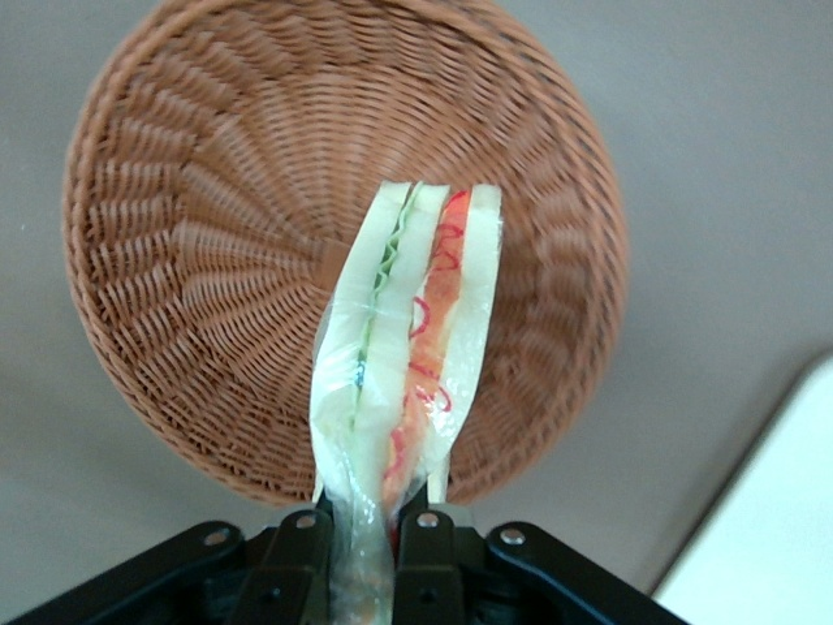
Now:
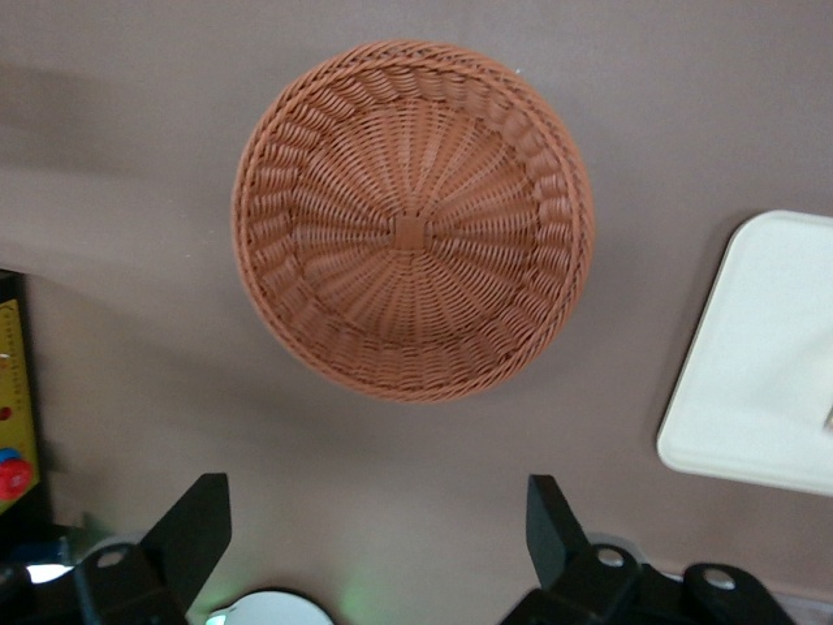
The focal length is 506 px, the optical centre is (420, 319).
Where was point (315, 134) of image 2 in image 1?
[226, 88]
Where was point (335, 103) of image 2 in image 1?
[260, 43]
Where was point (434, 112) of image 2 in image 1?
[412, 95]
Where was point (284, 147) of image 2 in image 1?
[168, 94]
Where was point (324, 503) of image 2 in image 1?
hidden
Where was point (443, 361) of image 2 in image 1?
hidden
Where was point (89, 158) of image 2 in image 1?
out of view
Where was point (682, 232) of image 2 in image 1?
[737, 351]
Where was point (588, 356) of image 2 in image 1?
[566, 492]
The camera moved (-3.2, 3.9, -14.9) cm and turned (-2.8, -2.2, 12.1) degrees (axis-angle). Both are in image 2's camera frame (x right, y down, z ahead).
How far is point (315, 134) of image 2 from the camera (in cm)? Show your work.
In image 1: (226, 88)
Lens distortion: small
With the camera's turn undone = (226, 88) rotated by (2.8, 2.2, -12.1) degrees = (197, 106)
Disparity in x = 197 - 315 = -118 px
Pixels from centre = 197 - 420 = -223 px
Depth = (focal length * move right - pixels from centre * move ahead) / disparity = (506 * (-3.2) - (-223) * (-14.9)) / (-118) = (-1619.2 - 3322.7) / (-118) = -4941.9 / (-118) = 41.9 cm
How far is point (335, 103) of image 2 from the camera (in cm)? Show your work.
In image 1: (260, 43)
Lens distortion: small
With the camera's turn undone = (260, 43) rotated by (2.8, 2.2, -12.1) degrees = (220, 53)
Disparity in x = 220 - 335 = -115 px
Pixels from centre = 220 - 420 = -200 px
Depth = (focal length * move right - pixels from centre * move ahead) / disparity = (506 * (-3.2) - (-200) * (-14.9)) / (-115) = (-1619.2 - 2980) / (-115) = -4599.2 / (-115) = 40.0 cm
